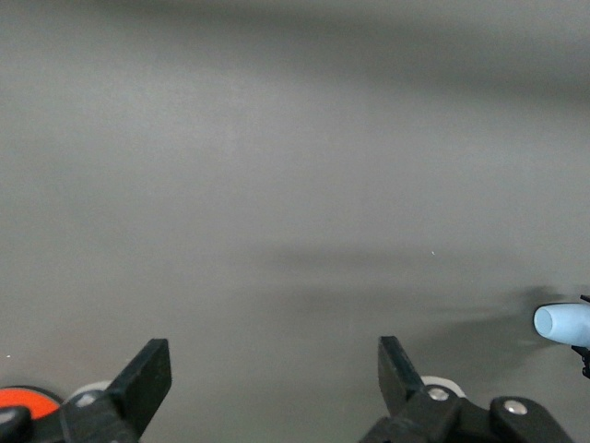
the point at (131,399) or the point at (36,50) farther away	point at (36,50)
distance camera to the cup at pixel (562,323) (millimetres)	608
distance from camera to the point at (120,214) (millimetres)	554
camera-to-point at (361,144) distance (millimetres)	573
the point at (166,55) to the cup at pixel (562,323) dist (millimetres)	777
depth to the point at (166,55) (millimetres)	524
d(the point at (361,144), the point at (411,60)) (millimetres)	151
